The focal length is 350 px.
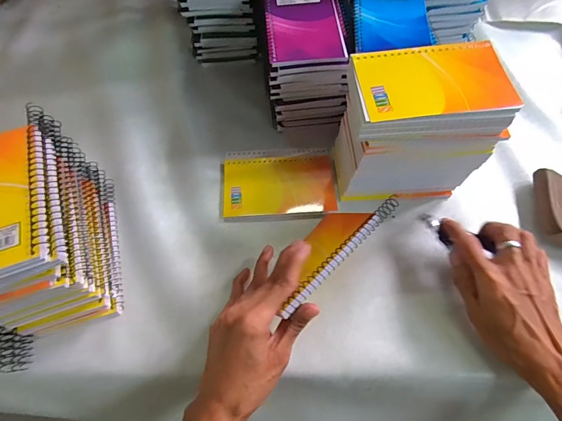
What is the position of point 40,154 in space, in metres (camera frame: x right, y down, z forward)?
(-0.200, -0.046, 0.294)

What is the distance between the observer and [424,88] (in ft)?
1.009

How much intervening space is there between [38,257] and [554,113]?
1.979 feet

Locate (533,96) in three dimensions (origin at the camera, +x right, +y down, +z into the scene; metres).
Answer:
(0.355, -0.161, 0.497)

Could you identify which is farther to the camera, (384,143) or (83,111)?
(83,111)

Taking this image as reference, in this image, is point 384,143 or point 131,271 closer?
point 384,143

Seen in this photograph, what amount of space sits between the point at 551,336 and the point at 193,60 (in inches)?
21.48

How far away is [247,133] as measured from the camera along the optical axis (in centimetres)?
47.5

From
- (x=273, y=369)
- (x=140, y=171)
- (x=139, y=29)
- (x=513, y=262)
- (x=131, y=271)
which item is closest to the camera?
(x=273, y=369)

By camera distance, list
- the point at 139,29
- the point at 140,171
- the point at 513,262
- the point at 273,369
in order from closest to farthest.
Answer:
the point at 273,369 < the point at 513,262 < the point at 140,171 < the point at 139,29

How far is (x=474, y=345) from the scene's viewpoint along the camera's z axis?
33.9cm

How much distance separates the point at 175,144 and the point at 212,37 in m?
0.173

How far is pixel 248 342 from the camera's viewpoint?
0.895 feet

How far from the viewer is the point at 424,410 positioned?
0.350 meters

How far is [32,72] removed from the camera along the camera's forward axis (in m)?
0.519

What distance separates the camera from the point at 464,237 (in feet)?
1.103

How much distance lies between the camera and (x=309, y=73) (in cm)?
38.1

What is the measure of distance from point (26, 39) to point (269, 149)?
43.5 centimetres

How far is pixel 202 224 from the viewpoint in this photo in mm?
401

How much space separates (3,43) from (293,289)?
23.60 inches

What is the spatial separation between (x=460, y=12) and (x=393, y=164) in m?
0.288

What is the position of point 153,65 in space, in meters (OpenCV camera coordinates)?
(-0.189, -0.215, 0.524)
